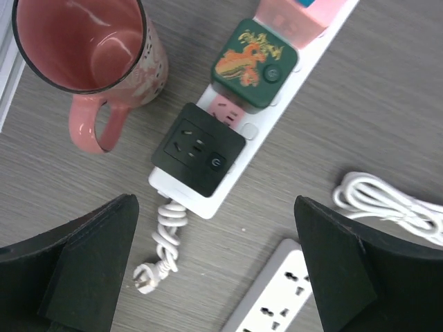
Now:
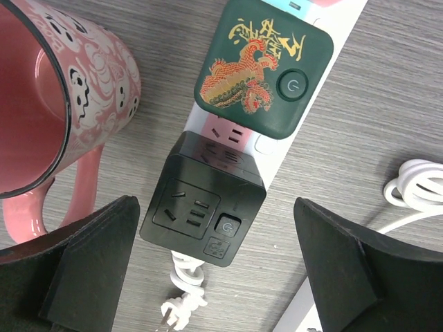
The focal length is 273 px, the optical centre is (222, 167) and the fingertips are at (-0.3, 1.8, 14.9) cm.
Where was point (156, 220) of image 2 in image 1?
[166, 149]
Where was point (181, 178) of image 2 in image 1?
[191, 121]
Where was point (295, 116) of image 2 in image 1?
[271, 94]
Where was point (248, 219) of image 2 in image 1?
[231, 159]
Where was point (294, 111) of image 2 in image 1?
[271, 90]
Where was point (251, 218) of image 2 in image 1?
[233, 159]
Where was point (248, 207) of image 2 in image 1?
[232, 150]
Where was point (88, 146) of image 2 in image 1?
[136, 86]
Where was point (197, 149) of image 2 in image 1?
[203, 112]
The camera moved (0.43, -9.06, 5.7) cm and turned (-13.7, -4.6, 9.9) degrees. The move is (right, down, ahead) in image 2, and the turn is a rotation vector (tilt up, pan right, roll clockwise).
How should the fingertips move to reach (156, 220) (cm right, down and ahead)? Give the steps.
In image 1: (166, 149)
Lens distortion: small
Corrected for the turn = (166, 149) rotated by (13.7, 4.6, -9.9) degrees = (179, 91)
Parallax in y = 91 - 220 = -129 px
Pixels from centre = 91 - 167 = -76 px
Depth = (focal length · move down - pixels from centre · move ahead) / parallax = (273 · (-9.06) - (-76) · 5.7) / (-129) = (-2473.38 - (-433.2)) / (-129) = -2040.18 / (-129) = 15.8 cm
Right of the camera = (x - centre x) · depth / focal length = (156 - 222) · 15.8 / 273 = -3.8 cm
Down from the camera = (y - centre y) · depth / focal length = (220 - 167) · 15.8 / 273 = 3.1 cm
Offset = (right, down, depth) - fingertips = (-3.8, 3.1, 15.8) - (-0.3, 1.8, 14.9) = (-3.5, 1.3, 0.9) cm
Between the fingers? maybe
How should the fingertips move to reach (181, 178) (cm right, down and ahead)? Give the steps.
In image 1: (191, 121)
Lens distortion: small
Corrected for the turn = (191, 121) rotated by (13.7, 4.6, -9.9) degrees = (198, 55)
Parallax in y = 55 - 178 = -123 px
Pixels from centre = 55 - 167 = -112 px
Depth = (focal length · move down - pixels from centre · move ahead) / parallax = (273 · (-9.06) - (-112) · 5.7) / (-123) = (-2473.38 - (-638.4)) / (-123) = -1834.98 / (-123) = 14.9 cm
Right of the camera = (x - centre x) · depth / focal length = (181 - 222) · 14.9 / 273 = -2.2 cm
Down from the camera = (y - centre y) · depth / focal length = (178 - 167) · 14.9 / 273 = 0.6 cm
Offset = (right, down, depth) - fingertips = (-2.2, 0.6, 14.9) - (-0.3, 1.8, 14.9) = (-1.9, -1.2, 0.0) cm
Between the fingers? maybe
